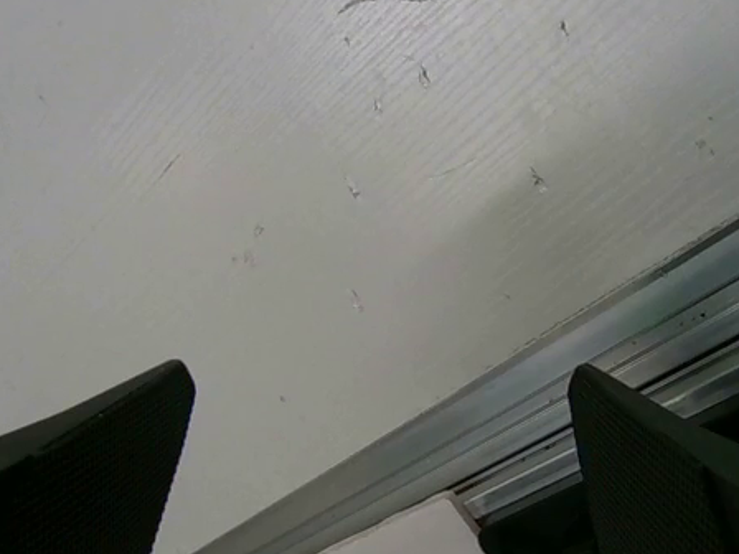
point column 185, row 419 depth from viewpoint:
14.9 cm
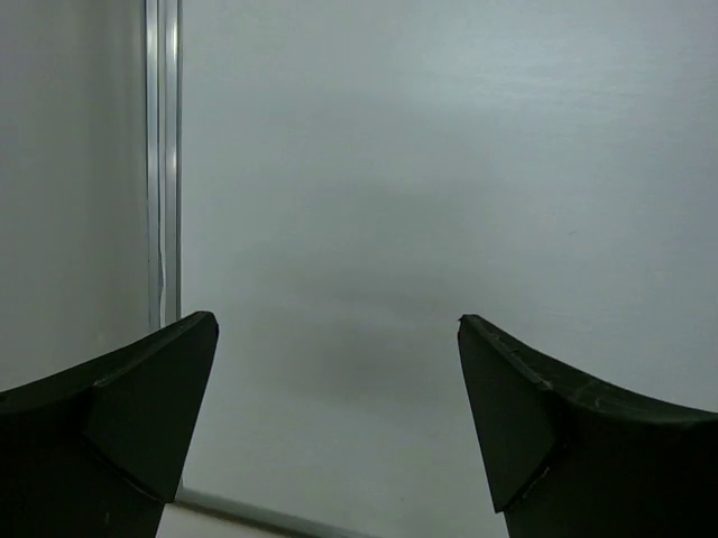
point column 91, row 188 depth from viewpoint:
34.7 cm
